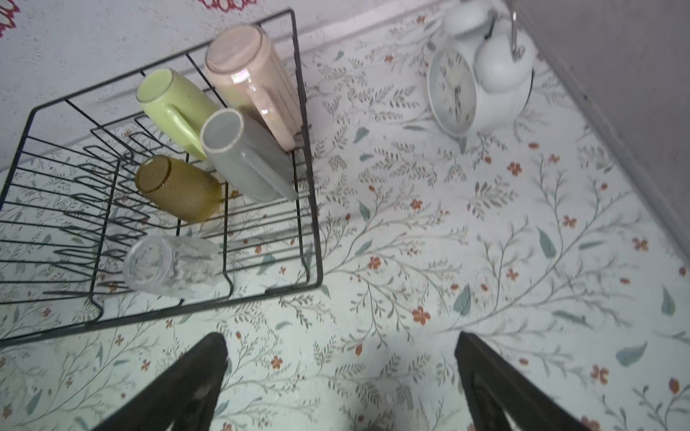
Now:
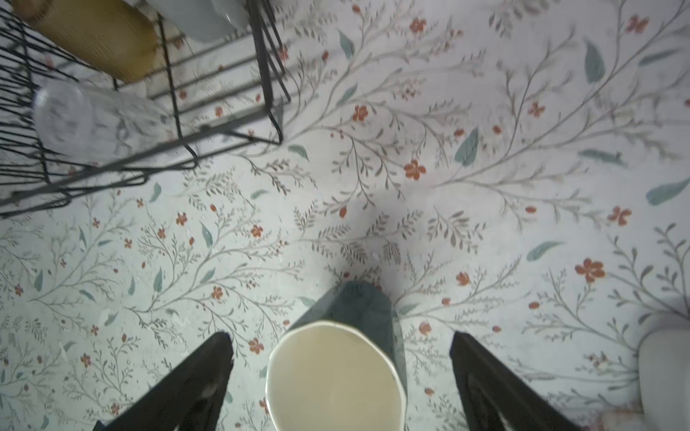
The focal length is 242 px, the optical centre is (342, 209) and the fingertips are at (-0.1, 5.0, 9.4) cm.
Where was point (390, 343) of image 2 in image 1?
out of view
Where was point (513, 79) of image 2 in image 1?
[491, 249]
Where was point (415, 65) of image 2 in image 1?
[416, 231]
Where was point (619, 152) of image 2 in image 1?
[583, 315]
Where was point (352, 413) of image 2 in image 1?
out of view
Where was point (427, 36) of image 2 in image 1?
[423, 212]
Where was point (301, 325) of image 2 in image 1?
out of view
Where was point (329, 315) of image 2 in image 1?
out of view
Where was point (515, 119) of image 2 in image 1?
[497, 280]
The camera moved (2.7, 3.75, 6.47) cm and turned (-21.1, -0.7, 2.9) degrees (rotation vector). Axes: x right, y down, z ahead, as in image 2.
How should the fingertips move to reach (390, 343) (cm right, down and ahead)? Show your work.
Same point in image 1: out of view, so can't triangulate
Depth by eye ≈ 14.2 cm
Right of the camera ≈ 2.8 cm
Down from the camera ≈ 7.4 cm
Offset = (right, down, depth) − fingertips = (2.8, 7.4, 14.2) − (-0.1, 5.0, 9.4) = (2.9, 2.4, 4.8) cm
Would the fingertips close on that exact spot? no
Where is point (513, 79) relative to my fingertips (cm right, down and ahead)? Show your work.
Same point in image 1: (491, 249)
Lens distortion: small, but non-square pixels can throw off triangulation
Depth by eye ≈ 21.0 cm
Right of the camera ≈ 14.9 cm
Down from the camera ≈ -10.6 cm
Offset = (right, down, depth) − fingertips = (14.9, -10.6, 21.0) − (-0.1, 5.0, 9.4) = (15.0, -15.6, 11.6) cm
Would the fingertips close on that exact spot? no
